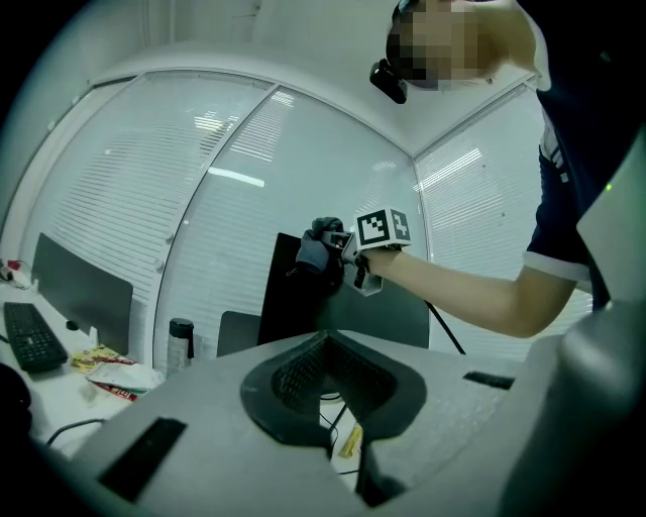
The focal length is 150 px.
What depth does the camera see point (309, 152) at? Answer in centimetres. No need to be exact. 68 cm
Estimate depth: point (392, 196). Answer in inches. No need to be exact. 35 in
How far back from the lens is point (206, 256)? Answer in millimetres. 423 mm
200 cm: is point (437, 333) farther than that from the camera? nope
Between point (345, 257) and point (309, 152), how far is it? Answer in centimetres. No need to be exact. 67 cm
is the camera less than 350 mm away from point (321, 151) nope
